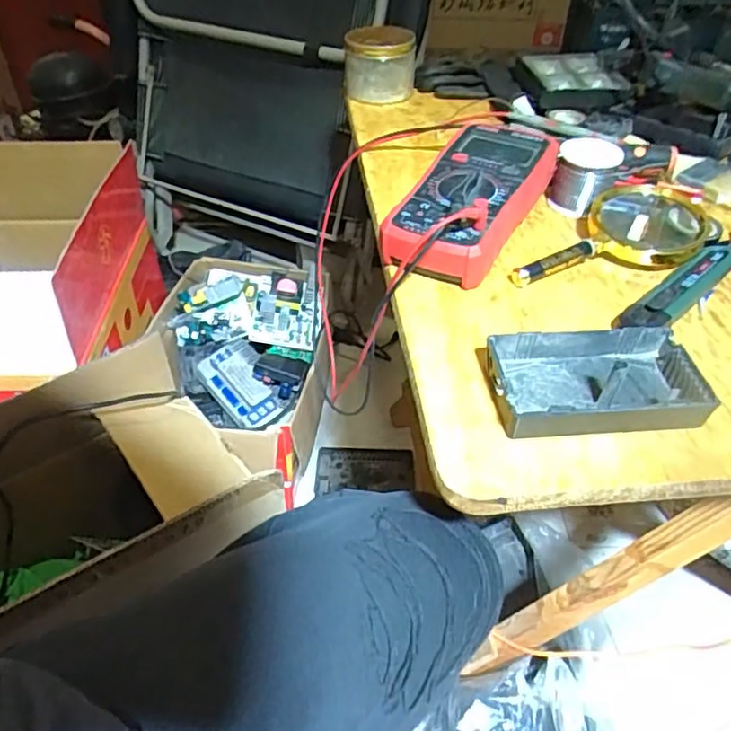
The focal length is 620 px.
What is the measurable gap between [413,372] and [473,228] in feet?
0.421

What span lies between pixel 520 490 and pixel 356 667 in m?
0.138

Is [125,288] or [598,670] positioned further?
[125,288]

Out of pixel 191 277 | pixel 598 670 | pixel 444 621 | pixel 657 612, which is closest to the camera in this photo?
pixel 444 621

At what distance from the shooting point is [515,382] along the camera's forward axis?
399 mm

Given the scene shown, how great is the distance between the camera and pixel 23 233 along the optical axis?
1041 mm

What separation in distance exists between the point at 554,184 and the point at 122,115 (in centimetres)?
104.1

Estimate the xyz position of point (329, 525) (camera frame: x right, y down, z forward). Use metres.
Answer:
(-0.024, 0.106, 0.413)

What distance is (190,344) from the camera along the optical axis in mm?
993

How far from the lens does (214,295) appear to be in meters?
0.988

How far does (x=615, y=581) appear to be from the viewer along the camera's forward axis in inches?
24.73

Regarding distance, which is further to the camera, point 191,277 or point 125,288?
point 191,277

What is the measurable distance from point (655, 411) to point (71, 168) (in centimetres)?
93.8

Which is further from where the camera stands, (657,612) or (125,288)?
(125,288)

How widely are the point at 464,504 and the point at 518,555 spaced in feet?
1.950

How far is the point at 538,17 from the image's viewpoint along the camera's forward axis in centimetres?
131.5

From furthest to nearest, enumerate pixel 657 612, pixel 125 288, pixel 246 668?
1. pixel 125 288
2. pixel 657 612
3. pixel 246 668

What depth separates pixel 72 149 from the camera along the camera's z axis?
0.952 meters

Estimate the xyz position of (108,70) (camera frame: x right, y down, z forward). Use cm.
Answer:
(-51.7, -59.2, 125.2)

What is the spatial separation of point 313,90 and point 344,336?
43.8 centimetres

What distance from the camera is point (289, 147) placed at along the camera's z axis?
1.092 metres

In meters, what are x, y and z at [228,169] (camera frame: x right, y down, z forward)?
(-0.254, -0.364, 1.157)

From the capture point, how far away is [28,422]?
0.601 metres
